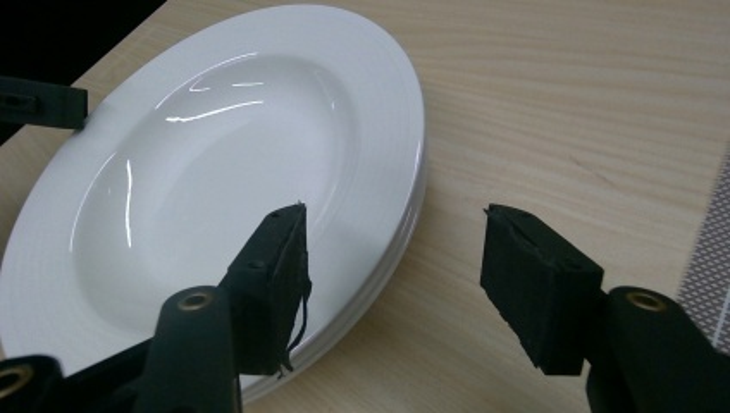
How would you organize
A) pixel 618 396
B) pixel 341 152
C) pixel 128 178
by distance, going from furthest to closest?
pixel 128 178 > pixel 341 152 > pixel 618 396

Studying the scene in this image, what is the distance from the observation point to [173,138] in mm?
224

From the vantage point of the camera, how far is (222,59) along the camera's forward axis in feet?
0.731

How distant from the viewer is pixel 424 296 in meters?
0.163

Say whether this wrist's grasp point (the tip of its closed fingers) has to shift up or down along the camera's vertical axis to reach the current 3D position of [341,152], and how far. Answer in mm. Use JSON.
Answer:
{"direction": "up", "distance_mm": 34}

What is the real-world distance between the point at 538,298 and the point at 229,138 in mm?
201

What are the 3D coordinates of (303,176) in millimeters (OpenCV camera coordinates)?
(-32, -16, 200)

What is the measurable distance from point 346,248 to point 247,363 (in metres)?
0.074

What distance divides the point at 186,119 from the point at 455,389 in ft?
0.673

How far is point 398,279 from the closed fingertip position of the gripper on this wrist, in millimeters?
64

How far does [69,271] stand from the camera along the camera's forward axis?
177 mm

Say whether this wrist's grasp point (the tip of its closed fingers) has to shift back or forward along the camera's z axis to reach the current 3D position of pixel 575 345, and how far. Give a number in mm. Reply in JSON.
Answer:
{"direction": "back", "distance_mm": 45}

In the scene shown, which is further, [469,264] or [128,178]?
[128,178]

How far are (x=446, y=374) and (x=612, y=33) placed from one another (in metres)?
0.202

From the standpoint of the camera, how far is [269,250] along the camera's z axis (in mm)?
76

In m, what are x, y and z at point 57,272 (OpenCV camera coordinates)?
(-0.146, 0.032, 0.177)

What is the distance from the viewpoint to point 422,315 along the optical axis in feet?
0.521

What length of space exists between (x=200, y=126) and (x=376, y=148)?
124 millimetres

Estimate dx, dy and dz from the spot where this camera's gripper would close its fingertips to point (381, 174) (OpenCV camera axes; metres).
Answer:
(-0.002, -0.020, 0.043)

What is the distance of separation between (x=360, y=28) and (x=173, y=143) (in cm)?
12.9

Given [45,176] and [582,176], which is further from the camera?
[45,176]

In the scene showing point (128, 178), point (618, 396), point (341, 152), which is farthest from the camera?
point (128, 178)

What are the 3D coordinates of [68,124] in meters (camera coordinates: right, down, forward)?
(-0.169, -0.046, 0.211)

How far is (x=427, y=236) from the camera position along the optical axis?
0.177 metres

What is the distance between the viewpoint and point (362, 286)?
0.133 metres

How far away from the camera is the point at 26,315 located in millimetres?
166

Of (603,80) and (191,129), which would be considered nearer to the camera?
(603,80)
